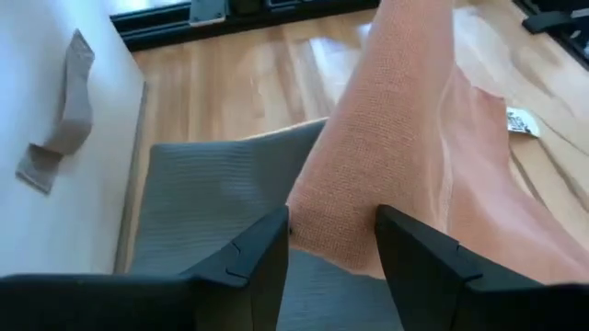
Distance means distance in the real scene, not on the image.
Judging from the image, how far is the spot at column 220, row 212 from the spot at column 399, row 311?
0.17 m
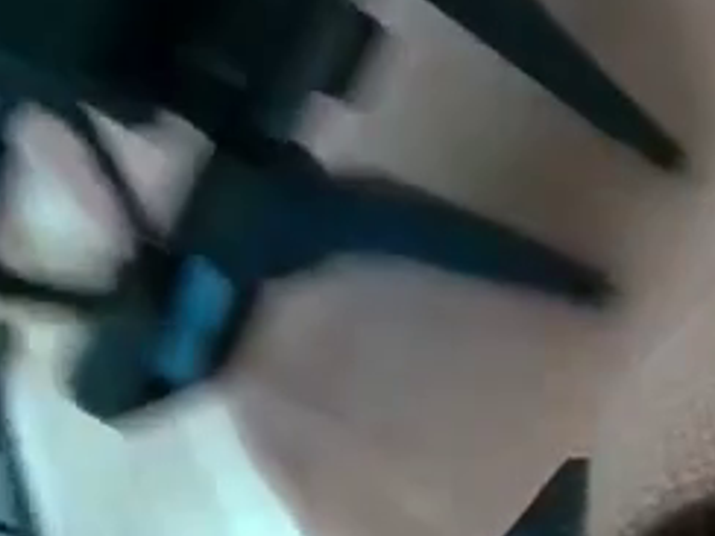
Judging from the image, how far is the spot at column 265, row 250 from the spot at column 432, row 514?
0.07 m
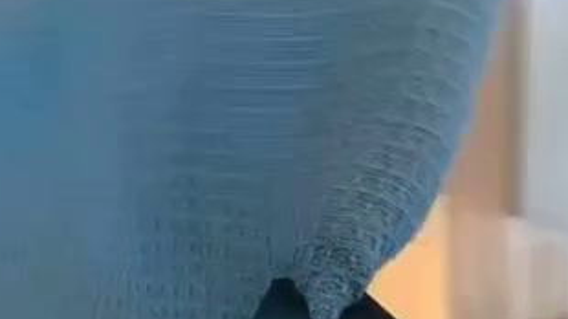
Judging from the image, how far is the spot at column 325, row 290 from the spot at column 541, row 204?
0.28 m
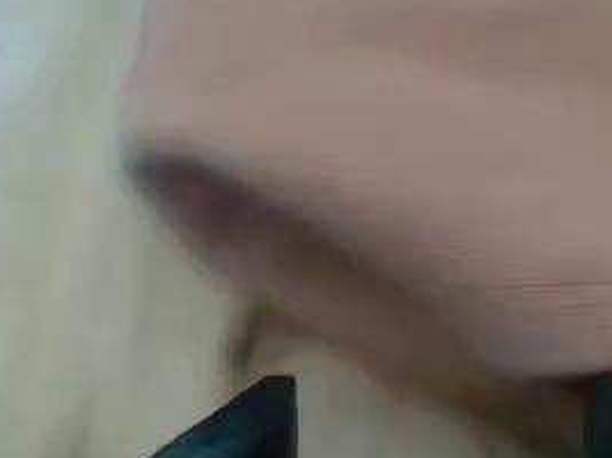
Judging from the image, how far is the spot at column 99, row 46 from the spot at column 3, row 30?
0.03 m
